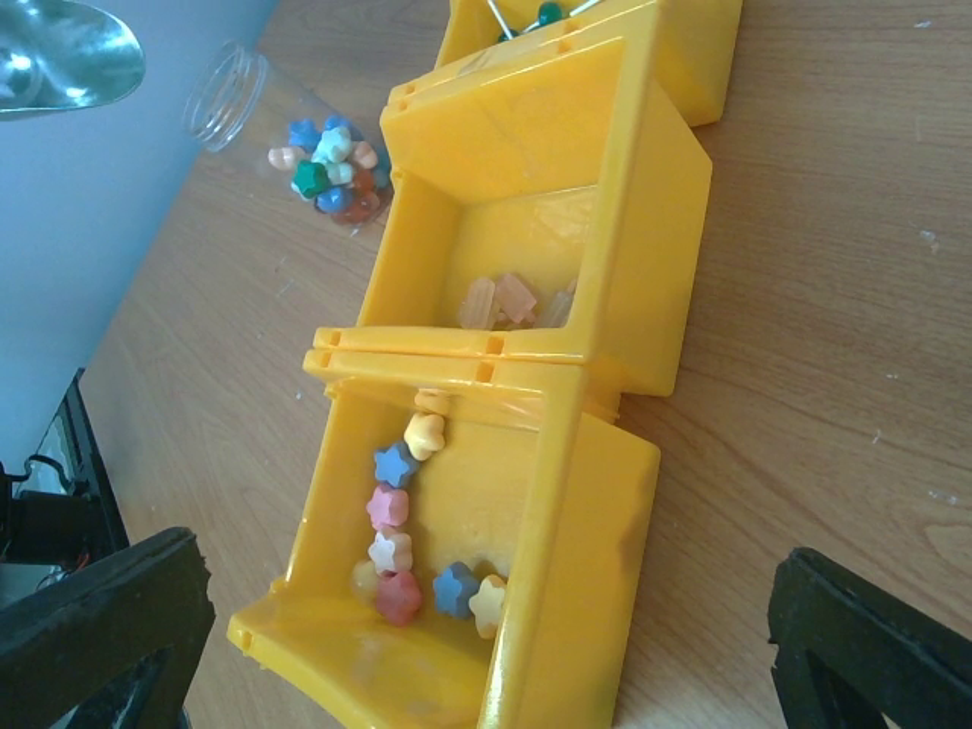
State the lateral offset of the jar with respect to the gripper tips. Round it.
14 cm to the left
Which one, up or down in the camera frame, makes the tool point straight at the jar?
up
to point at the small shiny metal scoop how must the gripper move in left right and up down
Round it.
23 cm to the left / 8 cm up
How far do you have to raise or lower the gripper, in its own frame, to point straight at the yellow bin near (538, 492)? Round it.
3 cm down
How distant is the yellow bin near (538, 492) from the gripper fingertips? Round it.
7 cm
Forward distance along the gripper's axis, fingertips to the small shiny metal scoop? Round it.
29 cm
